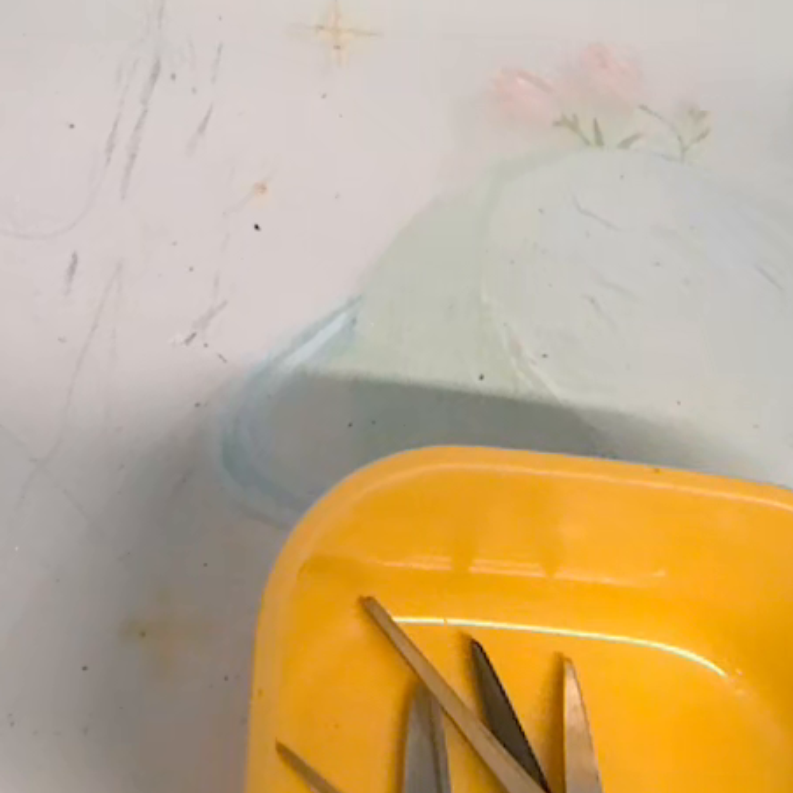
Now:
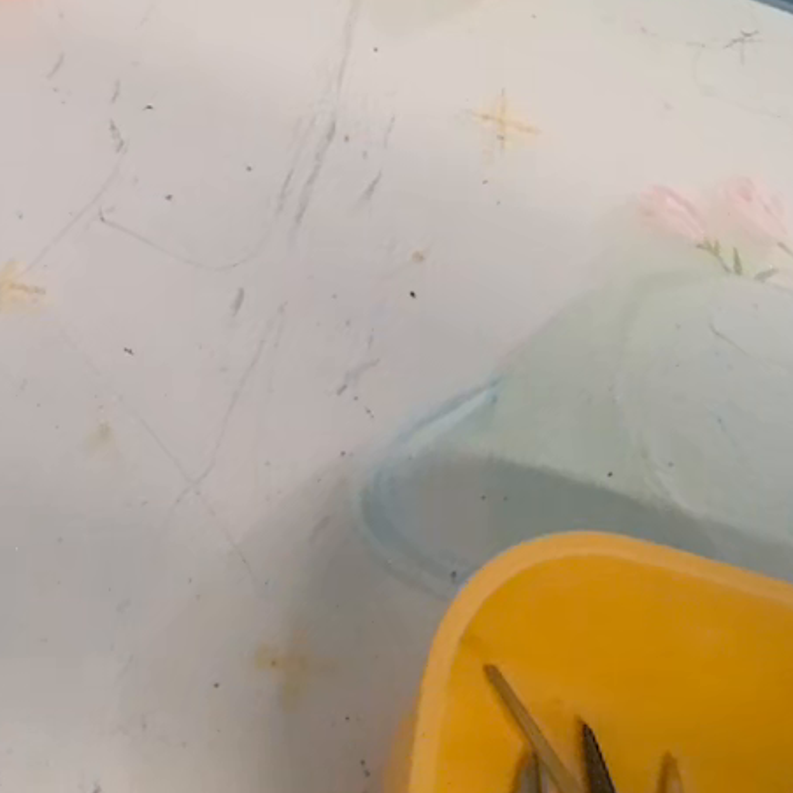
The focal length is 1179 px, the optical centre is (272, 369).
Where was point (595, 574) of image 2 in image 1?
[441, 488]
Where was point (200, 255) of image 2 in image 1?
[29, 225]
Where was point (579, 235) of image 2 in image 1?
[431, 135]
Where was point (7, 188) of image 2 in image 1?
out of view
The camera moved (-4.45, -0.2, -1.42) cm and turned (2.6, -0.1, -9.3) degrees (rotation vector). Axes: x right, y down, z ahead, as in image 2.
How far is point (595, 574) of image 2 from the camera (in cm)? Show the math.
Same point in image 1: (441, 488)
Lens distortion: small, but non-square pixels can throw off triangulation
Estimated depth ≈ 28.7 cm
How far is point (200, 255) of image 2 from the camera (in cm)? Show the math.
Same point in image 1: (29, 225)
Lens distortion: small, but non-square pixels can throw off triangulation
Estimated depth ≈ 37.6 cm
